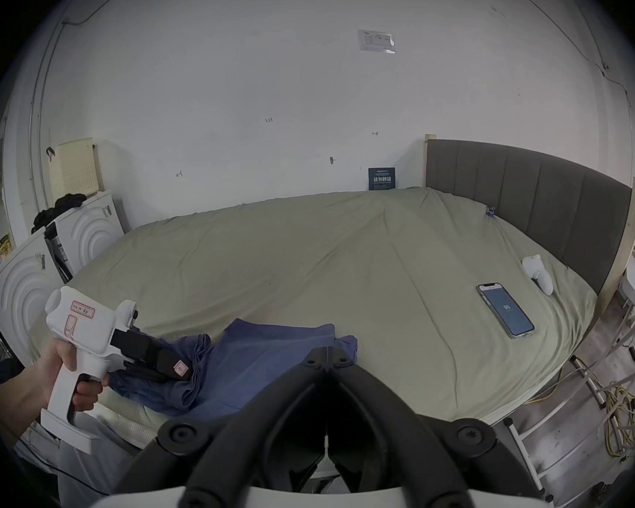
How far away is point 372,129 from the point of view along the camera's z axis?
1.088 m

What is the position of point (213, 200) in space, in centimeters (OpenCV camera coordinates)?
(-68.1, -35.1, 123.6)

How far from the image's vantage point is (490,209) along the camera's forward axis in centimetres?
58.8

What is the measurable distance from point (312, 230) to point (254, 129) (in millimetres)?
843

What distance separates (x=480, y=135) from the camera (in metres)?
1.063

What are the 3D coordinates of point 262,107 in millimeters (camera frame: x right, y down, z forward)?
(-323, -843, 999)

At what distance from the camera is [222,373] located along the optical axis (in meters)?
0.247

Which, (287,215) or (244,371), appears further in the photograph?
(287,215)

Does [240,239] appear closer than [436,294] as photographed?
No

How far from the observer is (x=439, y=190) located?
99.5 centimetres

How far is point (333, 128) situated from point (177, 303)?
1.159m

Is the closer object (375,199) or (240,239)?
(240,239)

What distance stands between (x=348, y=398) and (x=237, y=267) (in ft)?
1.626

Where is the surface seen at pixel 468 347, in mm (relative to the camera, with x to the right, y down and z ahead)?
(230, 142, 245)

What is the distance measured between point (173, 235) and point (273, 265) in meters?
0.658

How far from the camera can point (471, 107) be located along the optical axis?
3.170 feet

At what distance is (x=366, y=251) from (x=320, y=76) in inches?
43.34

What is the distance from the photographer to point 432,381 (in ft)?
0.707

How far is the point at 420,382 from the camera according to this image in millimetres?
218

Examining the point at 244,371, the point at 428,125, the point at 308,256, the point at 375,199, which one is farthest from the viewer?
the point at 428,125

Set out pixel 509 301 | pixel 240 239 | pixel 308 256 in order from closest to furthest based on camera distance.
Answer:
1. pixel 509 301
2. pixel 308 256
3. pixel 240 239

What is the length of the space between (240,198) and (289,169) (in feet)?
1.190

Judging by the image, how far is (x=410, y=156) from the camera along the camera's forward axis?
1166 mm
